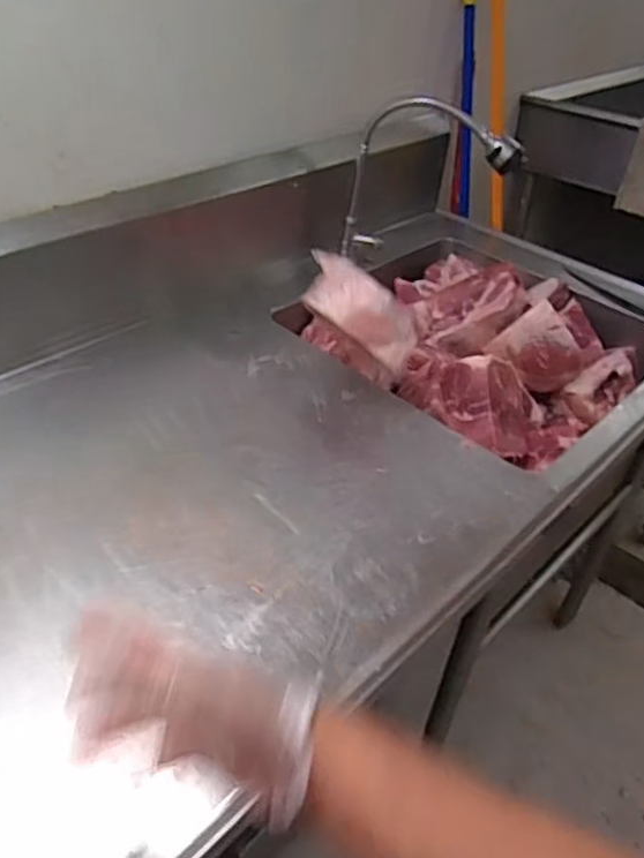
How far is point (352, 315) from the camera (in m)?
0.88
